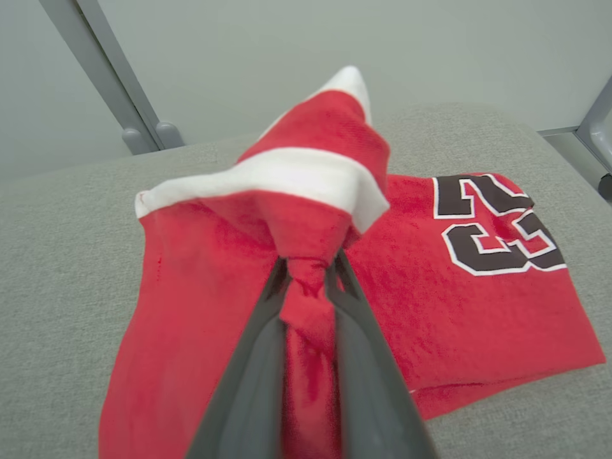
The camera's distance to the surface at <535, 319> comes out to 181 mm.
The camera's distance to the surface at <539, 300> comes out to 184 mm.
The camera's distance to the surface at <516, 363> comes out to 173 mm.
